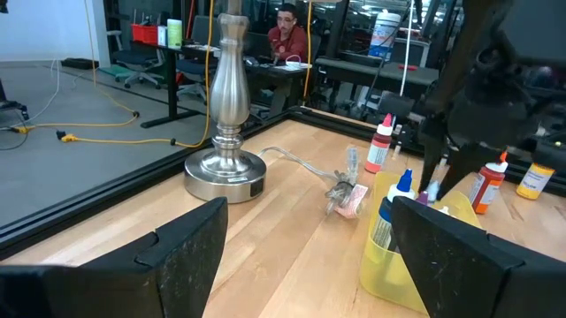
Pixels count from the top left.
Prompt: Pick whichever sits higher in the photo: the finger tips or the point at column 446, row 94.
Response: the point at column 446, row 94

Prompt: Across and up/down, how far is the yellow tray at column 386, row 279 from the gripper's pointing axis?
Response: 8.5 centimeters to the right / 14.3 centimeters down

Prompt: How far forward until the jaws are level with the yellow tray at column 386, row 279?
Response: 12.1 centimeters

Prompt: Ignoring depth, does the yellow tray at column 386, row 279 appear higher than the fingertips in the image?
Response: no

